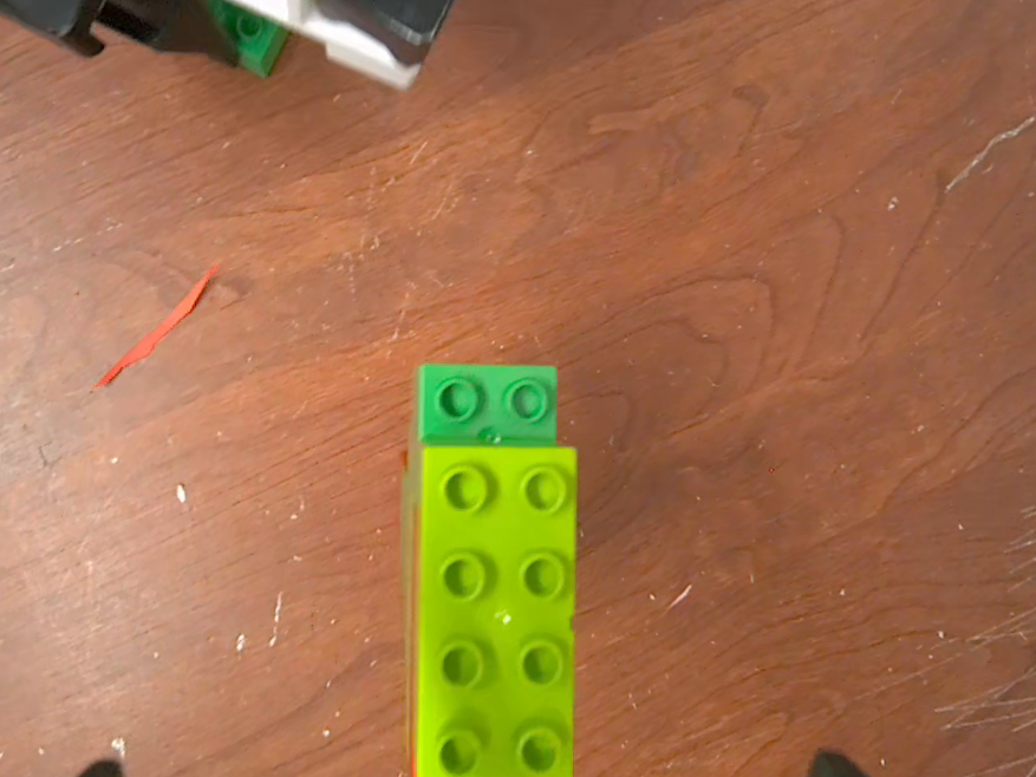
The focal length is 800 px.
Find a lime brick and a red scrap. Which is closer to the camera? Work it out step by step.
Lime brick: at (490, 650), depth ≈ 15.9 cm
Red scrap: at (183, 311), depth ≈ 30.1 cm
Comparison: 15.9 < 30.1
Closer to the camera: lime brick
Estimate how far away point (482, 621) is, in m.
0.159
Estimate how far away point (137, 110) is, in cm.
29.9
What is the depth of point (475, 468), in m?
0.159
